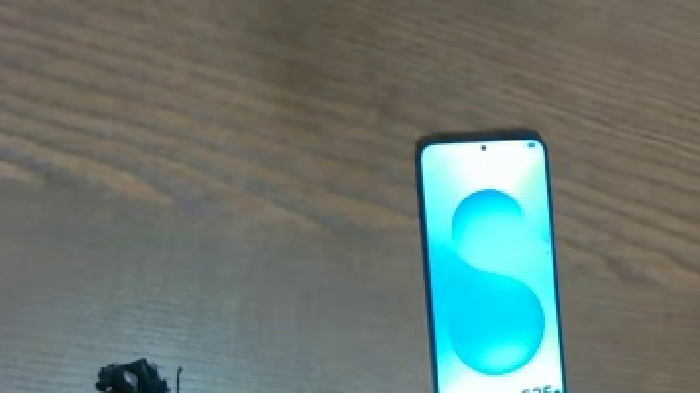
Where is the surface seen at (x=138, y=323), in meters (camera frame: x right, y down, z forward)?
(-0.101, 0.062, 0.330)

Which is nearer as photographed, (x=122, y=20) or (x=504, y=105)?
(x=122, y=20)

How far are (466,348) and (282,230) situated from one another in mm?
117

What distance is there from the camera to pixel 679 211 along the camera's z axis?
0.37 metres

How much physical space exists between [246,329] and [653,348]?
0.24 meters

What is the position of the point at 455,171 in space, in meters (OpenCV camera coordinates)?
(0.058, -0.013, 0.346)

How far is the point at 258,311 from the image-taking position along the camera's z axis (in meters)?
0.34

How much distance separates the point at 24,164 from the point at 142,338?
100 millimetres

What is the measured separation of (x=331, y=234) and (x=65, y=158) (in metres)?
0.13

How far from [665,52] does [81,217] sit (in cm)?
34.3

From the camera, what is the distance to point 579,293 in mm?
359

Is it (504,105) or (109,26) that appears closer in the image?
(109,26)

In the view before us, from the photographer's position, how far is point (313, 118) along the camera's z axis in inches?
13.66

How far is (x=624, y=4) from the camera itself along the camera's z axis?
1.227ft

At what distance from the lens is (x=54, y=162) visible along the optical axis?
331 mm

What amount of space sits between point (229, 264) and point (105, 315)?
0.202 feet

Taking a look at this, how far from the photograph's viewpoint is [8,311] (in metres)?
0.32

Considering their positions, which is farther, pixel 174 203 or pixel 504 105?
pixel 504 105

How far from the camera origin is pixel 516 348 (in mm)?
343

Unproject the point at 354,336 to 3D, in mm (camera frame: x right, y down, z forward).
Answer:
(4, 75, 342)

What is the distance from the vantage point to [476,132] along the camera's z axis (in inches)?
14.07
